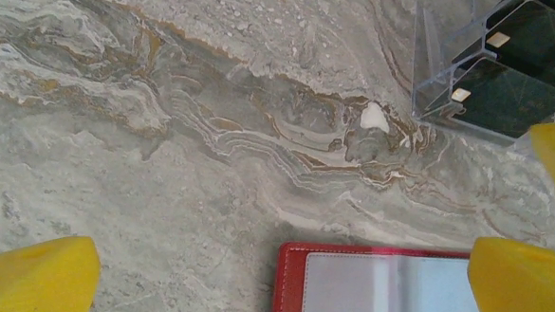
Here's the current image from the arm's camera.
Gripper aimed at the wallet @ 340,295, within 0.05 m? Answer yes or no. no
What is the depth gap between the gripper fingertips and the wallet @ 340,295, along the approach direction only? 6.3 cm
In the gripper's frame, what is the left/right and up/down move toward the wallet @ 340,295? right: 3.0 cm, then down: 9.1 cm
